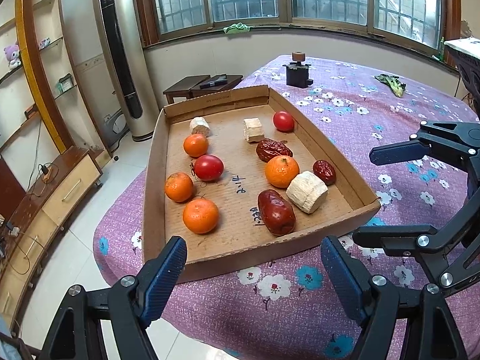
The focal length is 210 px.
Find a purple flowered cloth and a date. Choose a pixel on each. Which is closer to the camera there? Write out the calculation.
Purple flowered cloth: at (277, 314), depth ≈ 13.8 cm
Date: at (267, 148), depth ≈ 24.1 cm
Comparison: 13.8 < 24.1
Closer to the camera: purple flowered cloth
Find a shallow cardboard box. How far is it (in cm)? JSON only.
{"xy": [251, 248], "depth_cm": 13.8}
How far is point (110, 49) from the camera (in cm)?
113.7
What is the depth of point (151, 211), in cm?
18.1
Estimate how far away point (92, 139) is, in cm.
150.9
